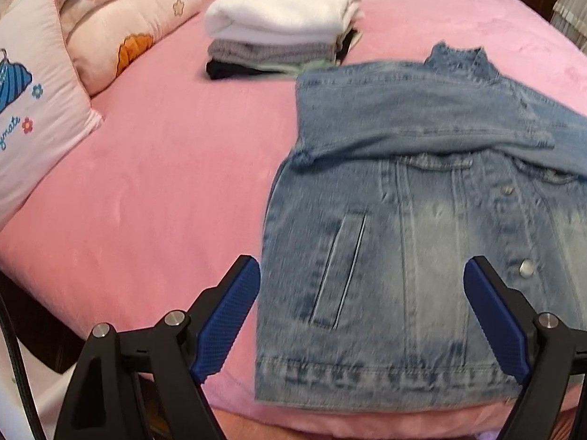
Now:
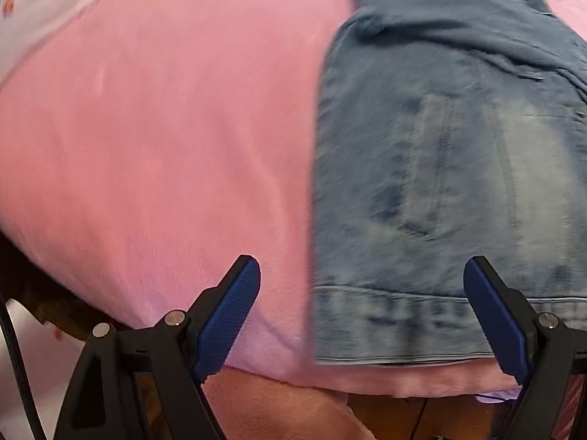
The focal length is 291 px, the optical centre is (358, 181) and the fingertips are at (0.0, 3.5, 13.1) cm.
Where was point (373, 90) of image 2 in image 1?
[303, 219]
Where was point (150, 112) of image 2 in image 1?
[156, 243]
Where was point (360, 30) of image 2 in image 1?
[296, 165]
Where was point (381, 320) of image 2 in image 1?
[295, 380]
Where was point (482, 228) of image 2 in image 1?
[375, 321]
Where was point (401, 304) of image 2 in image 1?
[310, 370]
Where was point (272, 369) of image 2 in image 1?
[243, 408]
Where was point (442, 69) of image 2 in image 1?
[364, 185]
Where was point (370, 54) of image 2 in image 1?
[305, 184]
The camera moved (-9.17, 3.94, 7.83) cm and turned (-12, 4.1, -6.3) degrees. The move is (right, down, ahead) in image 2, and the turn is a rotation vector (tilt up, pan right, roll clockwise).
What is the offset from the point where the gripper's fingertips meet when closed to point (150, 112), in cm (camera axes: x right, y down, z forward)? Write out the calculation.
In image 1: (156, 243)
Lens distortion: too large to triangulate
Estimated depth ≈ 17.8 cm
Right of the camera ≈ -16.1 cm
Down from the camera ≈ -5.4 cm
From the fingertips = (right, down, depth) − fingertips = (-16.1, -5.4, 17.8) − (0.0, 3.5, 13.1) = (-16.1, -8.9, 4.7) cm
Between the fingers? no
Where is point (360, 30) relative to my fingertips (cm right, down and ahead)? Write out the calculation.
In image 1: (296, 165)
Lens distortion: noticeable, but triangulation still works here
Without the rotation = (296, 165) rotated by (12, -4.1, 6.3) degrees = (277, 93)
Disparity in x = 277 − 360 = -83 px
Pixels from centre = 277 − 358 = -81 px
Depth = (focal length × move right − pixels from centre × move ahead) ÷ disparity = (291 × (-9.17) − (-81) × 7.83) ÷ (-83) = (-2668.47 − (-634.23)) ÷ (-83) = -2034.24 ÷ (-83) = 24.5 cm
Right of the camera ≈ 0.2 cm
Down from the camera ≈ -14.0 cm
From the fingertips = (right, down, depth) − fingertips = (0.2, -14.0, 24.5) − (0.0, 3.5, 13.1) = (0.2, -17.5, 11.4) cm
Between the fingers? no
